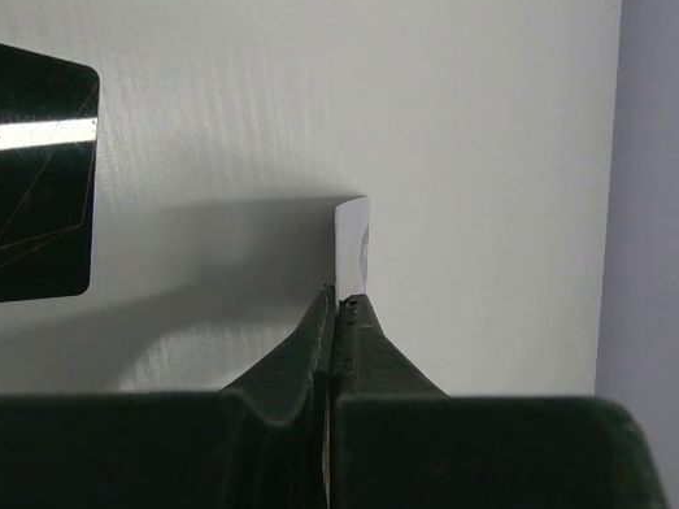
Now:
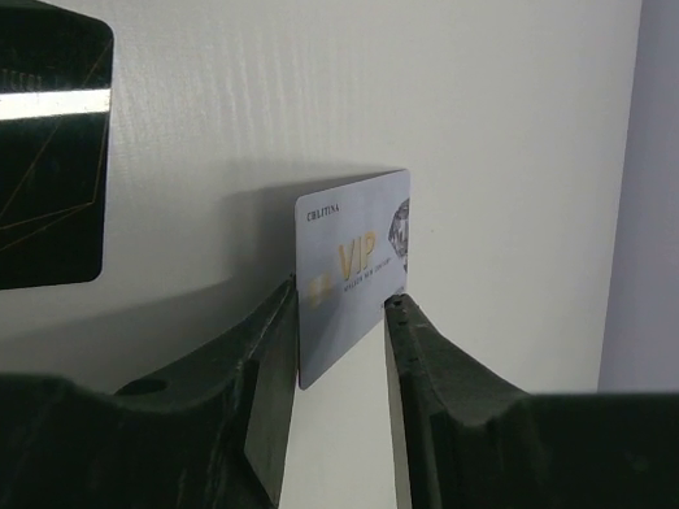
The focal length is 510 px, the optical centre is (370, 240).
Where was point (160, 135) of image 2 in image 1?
[142, 164]
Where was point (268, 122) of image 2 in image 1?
[242, 150]
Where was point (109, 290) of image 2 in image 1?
[96, 302]
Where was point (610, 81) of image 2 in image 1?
[589, 101]
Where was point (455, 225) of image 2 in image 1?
[430, 241]
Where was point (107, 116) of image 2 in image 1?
[94, 147]
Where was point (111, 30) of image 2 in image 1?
[97, 74]
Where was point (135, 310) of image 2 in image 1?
[120, 321]
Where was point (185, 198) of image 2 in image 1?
[165, 219]
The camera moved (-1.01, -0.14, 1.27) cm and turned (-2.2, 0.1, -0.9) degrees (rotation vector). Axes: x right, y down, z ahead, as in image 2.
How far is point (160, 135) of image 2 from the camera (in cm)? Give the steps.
In image 1: (142, 164)
Lens distortion: small
With the camera's turn undone = (142, 164) rotated by (2.2, -0.1, 0.9) degrees = (141, 140)
Parallax in x = 141 − 160 = -19 px
Pixels from centre = 141 − 370 = -229 px
Depth = (focal length × move right − pixels from centre × move ahead) / parallax = (510 × (-1.01) − (-229) × 1.27) / (-19) = (-515.1 − (-290.83)) / (-19) = -224.27 / (-19) = 11.8 cm
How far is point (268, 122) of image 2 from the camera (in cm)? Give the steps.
In image 1: (242, 150)
Lens distortion: small
With the camera's turn undone = (242, 150) rotated by (2.2, -0.1, 0.9) degrees = (242, 128)
Parallax in x = 242 − 268 = -26 px
Pixels from centre = 242 − 370 = -128 px
Depth = (focal length × move right − pixels from centre × move ahead) / parallax = (510 × (-1.01) − (-128) × 1.27) / (-26) = (-515.1 − (-162.56)) / (-26) = -352.54 / (-26) = 13.6 cm
